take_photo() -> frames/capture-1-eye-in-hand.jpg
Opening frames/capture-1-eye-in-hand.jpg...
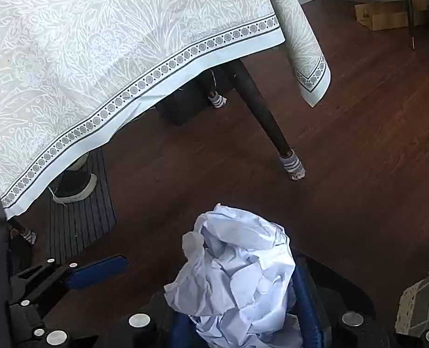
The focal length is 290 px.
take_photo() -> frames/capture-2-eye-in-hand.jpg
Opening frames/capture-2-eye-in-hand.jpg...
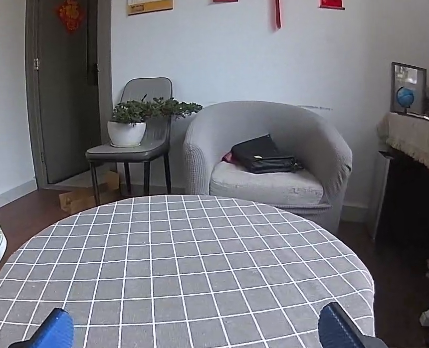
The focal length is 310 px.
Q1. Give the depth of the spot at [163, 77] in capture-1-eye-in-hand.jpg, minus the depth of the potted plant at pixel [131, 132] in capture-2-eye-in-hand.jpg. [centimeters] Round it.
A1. -124 cm

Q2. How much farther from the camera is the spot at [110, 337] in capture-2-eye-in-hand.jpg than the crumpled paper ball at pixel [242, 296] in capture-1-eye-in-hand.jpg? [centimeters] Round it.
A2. 15 cm

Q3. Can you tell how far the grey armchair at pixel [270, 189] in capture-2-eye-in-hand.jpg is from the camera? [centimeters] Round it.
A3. around 123 cm

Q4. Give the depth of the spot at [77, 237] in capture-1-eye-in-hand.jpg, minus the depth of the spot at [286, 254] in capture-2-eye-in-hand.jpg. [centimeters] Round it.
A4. 61 cm

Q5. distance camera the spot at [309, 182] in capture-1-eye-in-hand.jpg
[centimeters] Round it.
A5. around 76 cm

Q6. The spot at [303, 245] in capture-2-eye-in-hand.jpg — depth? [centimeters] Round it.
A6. around 42 cm

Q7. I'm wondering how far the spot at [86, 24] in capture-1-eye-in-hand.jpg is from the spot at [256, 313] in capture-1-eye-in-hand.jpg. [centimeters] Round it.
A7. around 38 cm

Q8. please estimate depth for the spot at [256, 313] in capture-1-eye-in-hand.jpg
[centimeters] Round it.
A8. around 8 cm

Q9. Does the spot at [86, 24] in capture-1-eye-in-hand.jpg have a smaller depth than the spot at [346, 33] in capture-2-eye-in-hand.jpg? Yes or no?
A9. yes

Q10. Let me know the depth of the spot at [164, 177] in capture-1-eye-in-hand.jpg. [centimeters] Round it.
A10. around 101 cm

